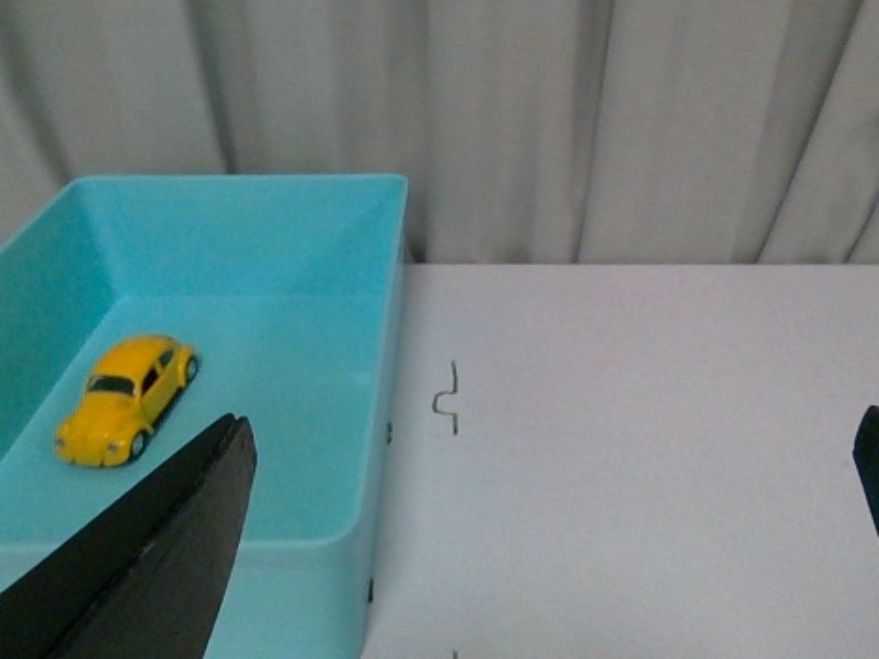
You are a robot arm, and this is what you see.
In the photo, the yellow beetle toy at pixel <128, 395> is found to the left of the gripper.
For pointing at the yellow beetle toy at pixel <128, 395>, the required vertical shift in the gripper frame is down.
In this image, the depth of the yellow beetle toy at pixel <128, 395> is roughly 433 mm.
